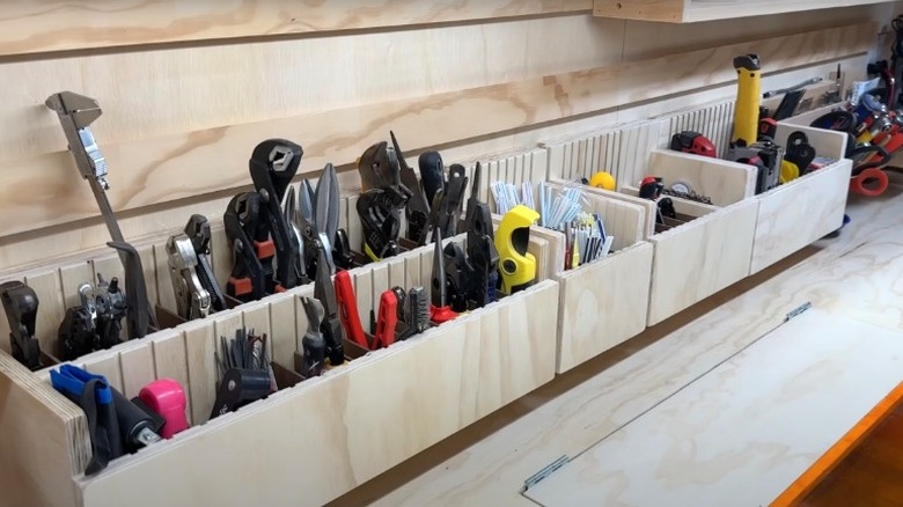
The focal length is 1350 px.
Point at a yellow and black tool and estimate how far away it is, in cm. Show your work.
Position in the image: (516, 249)
Edge pixels: (513, 293), (518, 205)
Size in pixels = √((518 - 513)² + (293 - 205)²) = 88 px
Actual size ≈ 9.0 cm
Distance from the camera = focal length × actual size / size in pixels = 1350 × 9.0 / 88 = 138.1 cm
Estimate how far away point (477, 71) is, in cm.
158.5
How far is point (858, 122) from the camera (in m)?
2.055
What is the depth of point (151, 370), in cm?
116.3
